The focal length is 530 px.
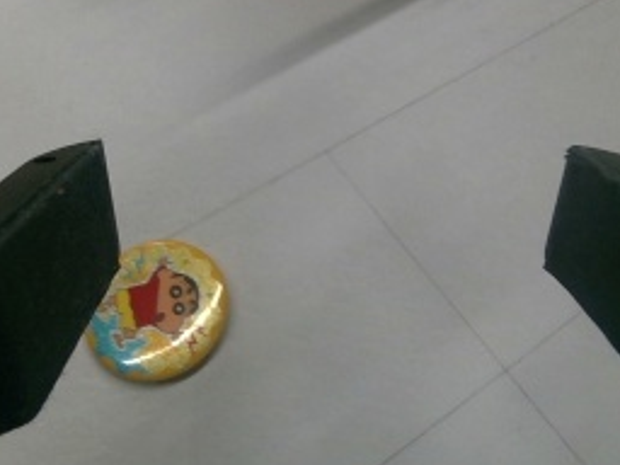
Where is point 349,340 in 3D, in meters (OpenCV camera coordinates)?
(0.012, 0.032, 0.159)

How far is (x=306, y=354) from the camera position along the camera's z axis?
0.515 feet

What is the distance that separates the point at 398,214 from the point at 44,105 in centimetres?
14.0

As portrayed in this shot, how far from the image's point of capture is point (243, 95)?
0.200 m

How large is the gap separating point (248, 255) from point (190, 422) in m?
0.053

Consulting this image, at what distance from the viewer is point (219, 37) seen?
21.3cm

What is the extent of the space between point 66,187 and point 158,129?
12.0 centimetres

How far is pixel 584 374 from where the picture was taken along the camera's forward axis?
0.511 ft

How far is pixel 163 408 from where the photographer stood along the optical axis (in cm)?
15.0

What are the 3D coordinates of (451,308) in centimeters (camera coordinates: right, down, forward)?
(4.4, 2.3, 16.4)

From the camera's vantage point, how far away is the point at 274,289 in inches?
6.53

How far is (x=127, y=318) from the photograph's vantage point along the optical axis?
6.12 inches

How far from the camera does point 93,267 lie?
8.7 centimetres

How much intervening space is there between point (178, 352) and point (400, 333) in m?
0.066

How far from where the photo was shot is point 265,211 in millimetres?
178

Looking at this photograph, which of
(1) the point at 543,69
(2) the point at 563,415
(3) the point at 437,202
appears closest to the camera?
(2) the point at 563,415

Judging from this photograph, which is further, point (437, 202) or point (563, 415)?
point (437, 202)

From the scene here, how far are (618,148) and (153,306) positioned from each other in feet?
0.555

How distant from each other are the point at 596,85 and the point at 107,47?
0.194 metres

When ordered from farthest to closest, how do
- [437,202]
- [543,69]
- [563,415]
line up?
[543,69] → [437,202] → [563,415]

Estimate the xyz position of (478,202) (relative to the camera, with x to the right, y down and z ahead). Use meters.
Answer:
(0.057, -0.010, 0.180)

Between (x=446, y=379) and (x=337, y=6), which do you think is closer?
(x=446, y=379)

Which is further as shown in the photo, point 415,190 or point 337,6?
point 337,6
